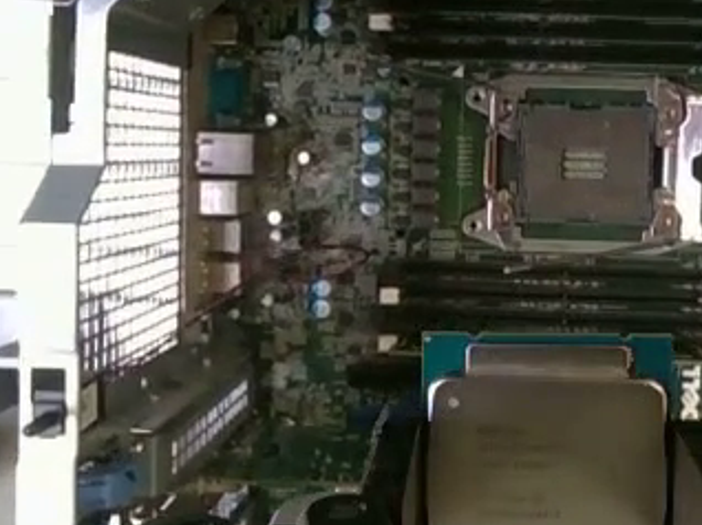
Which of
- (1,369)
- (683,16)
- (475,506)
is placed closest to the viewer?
(475,506)

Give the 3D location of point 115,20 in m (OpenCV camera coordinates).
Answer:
(-0.071, -0.074, 0.273)

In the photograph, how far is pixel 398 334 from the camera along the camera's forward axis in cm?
37.6

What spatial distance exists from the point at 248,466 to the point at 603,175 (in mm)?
188

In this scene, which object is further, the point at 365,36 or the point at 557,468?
the point at 365,36

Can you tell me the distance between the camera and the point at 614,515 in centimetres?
15.7

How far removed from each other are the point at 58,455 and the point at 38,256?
5.5 cm

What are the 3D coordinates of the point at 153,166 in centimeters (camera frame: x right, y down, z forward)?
(-7.1, -3.6, 33.2)

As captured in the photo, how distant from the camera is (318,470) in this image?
352 mm

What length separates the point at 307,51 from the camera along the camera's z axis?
382 mm

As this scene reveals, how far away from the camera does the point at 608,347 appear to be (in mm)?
163

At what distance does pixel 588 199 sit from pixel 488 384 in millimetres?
227

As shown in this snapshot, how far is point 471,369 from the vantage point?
15.9cm

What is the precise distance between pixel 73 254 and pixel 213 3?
0.397 ft

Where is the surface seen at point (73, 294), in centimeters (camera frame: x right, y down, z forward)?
(-7.5, 0.8, 25.4)

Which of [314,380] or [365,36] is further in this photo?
[314,380]

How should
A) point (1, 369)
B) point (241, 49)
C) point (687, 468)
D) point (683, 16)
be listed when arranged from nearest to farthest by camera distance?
point (687, 468) < point (683, 16) < point (241, 49) < point (1, 369)

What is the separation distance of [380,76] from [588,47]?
3.57 inches

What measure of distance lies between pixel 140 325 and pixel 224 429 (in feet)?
0.214

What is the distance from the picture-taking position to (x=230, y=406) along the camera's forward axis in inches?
14.67

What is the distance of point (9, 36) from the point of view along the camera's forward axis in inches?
16.87

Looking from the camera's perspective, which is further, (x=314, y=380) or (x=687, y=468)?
(x=314, y=380)

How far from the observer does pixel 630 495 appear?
0.156 metres
